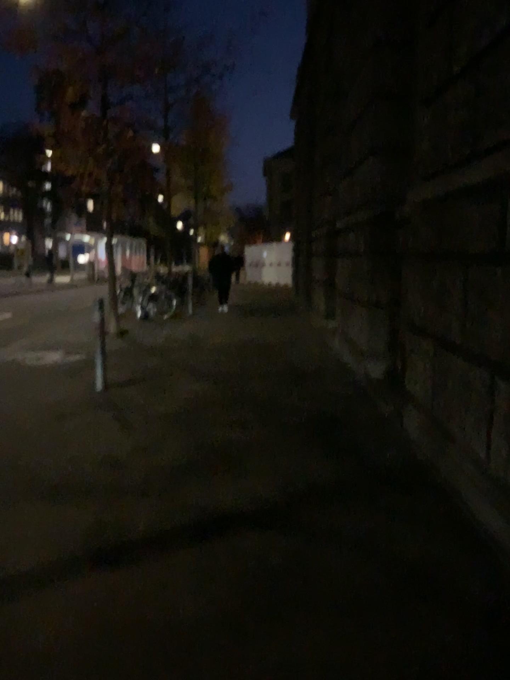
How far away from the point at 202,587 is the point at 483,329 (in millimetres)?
1829

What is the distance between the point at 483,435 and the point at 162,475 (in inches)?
71.9

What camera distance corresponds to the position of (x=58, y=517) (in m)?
2.91

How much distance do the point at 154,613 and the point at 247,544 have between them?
0.62 meters

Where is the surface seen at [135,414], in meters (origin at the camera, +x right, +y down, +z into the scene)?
(-0.99, 0.69, 4.77)

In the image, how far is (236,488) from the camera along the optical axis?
323cm

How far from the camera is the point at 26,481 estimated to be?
134 inches

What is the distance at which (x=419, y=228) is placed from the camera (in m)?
3.89

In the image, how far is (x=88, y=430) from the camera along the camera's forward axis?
4352mm

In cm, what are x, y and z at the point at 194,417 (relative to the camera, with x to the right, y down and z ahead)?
(-49, 69, 466)

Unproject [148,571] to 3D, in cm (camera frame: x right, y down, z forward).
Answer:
(-44, 100, 240)

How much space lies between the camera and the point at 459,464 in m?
3.12

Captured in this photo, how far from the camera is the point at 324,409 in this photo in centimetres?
484

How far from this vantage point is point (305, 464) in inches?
141

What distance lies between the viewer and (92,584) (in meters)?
2.30
